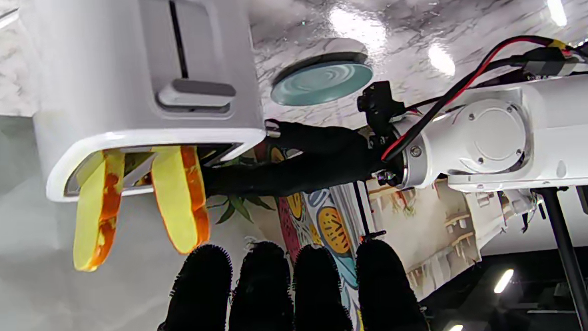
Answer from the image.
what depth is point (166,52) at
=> 23.6 cm
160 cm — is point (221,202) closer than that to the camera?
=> Yes
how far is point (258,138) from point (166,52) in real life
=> 8.9 cm
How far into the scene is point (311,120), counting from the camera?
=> 91.2 cm
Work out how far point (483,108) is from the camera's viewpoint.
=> 35.2 cm
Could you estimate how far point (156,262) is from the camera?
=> 90.6 cm
